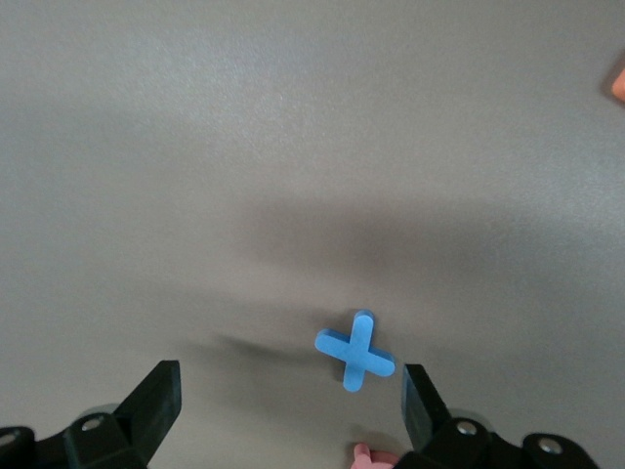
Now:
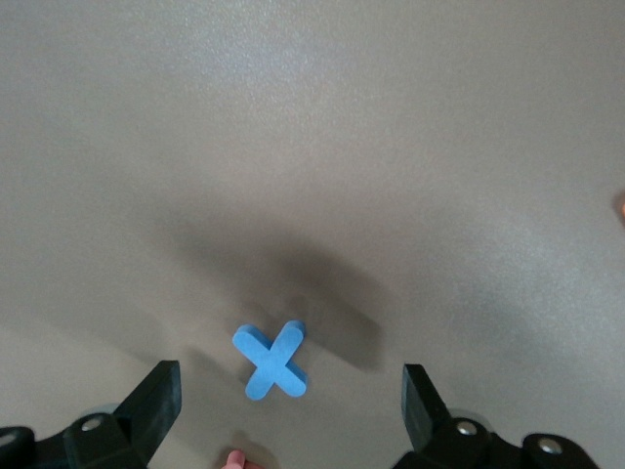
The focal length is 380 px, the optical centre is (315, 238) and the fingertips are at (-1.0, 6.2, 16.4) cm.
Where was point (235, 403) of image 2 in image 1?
[341, 400]
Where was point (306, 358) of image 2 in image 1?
[383, 339]
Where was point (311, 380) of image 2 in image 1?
[397, 357]
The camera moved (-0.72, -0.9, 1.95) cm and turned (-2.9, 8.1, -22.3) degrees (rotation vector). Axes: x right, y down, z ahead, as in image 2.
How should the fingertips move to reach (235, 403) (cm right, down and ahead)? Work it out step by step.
Same point in image 1: (341, 400)
Lens distortion: small
With the camera's turn undone = (341, 400) rotated by (2.9, -8.1, 22.3) degrees = (229, 367)
Shift in y = 367 - 403 = -36 px
Pixels from centre = 367 - 238 = 129 px
Depth = (focal length * move down - pixels from centre * move ahead) / shift = (380 * (-0.9) - 129 * 1.95) / (-36) = (-342 - 251.55) / (-36) = -593.55 / (-36) = 16.5 cm
Right of the camera = (x - centre x) * depth / focal length = (235 - 315) * 16.5 / 380 = -3.5 cm
Down from the camera = (y - centre y) * depth / focal length = (403 - 238) * 16.5 / 380 = 7.2 cm
Offset = (right, down, depth) - fingertips = (-3.5, 7.2, 16.5) - (-1.0, 6.2, 16.4) = (-2.5, 1.0, 0.1) cm
Between the fingers? maybe
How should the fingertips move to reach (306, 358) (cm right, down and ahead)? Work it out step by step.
Same point in image 1: (383, 339)
Lens distortion: small
With the camera's turn undone = (383, 339) rotated by (2.9, -8.1, 22.3) degrees = (291, 326)
Shift in y = 326 - 358 = -32 px
Pixels from centre = 326 - 238 = 88 px
Depth = (focal length * move down - pixels from centre * move ahead) / shift = (380 * (-0.9) - 88 * 1.95) / (-32) = (-342 - 171.6) / (-32) = -513.6 / (-32) = 16.1 cm
Right of the camera = (x - centre x) * depth / focal length = (306 - 315) * 16.1 / 380 = -0.4 cm
Down from the camera = (y - centre y) * depth / focal length = (358 - 238) * 16.1 / 380 = 5.1 cm
Offset = (right, down, depth) - fingertips = (-0.4, 5.1, 16.1) - (-1.0, 6.2, 16.4) = (0.6, -1.1, -0.3) cm
Between the fingers? maybe
